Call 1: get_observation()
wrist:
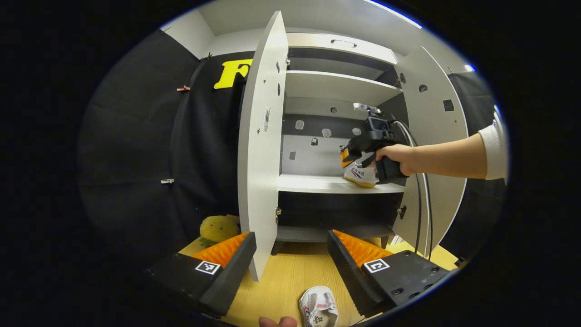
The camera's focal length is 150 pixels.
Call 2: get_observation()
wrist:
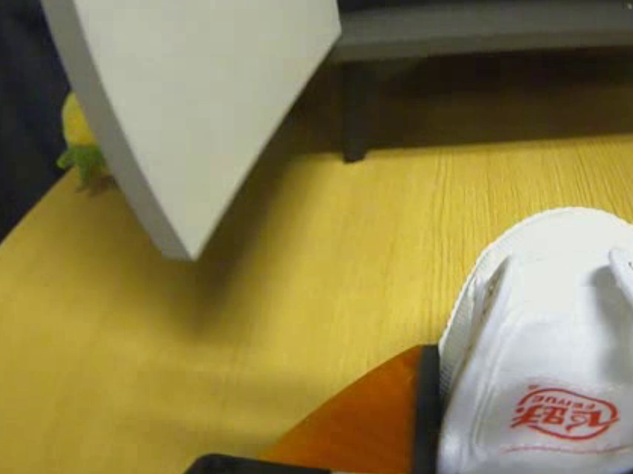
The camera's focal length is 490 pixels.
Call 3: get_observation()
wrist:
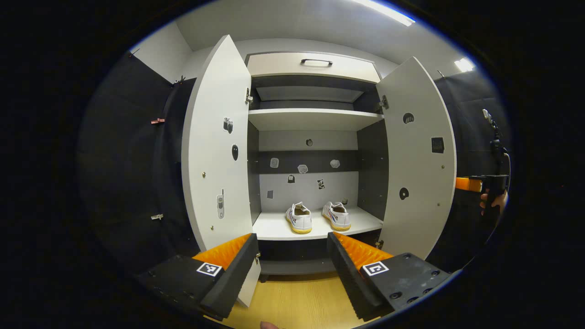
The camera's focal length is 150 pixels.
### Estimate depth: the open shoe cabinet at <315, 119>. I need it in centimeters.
51.8

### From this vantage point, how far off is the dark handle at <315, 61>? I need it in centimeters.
39.5

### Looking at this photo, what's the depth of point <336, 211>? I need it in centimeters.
50.5

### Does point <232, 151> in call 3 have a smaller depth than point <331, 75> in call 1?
Yes.

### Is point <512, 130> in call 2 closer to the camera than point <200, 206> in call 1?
Yes.

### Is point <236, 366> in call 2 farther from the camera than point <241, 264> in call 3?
Yes.

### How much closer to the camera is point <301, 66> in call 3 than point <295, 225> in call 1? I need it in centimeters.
10.6

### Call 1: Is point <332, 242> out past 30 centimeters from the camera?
No.

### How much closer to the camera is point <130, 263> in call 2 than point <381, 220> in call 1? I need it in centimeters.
10.5

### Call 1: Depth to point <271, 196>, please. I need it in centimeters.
32.2

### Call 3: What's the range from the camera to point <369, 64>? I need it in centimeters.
39.7

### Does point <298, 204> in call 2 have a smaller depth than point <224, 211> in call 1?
Yes.

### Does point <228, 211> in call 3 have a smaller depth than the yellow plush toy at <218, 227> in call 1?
Yes.

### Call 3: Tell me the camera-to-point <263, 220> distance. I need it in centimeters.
54.0

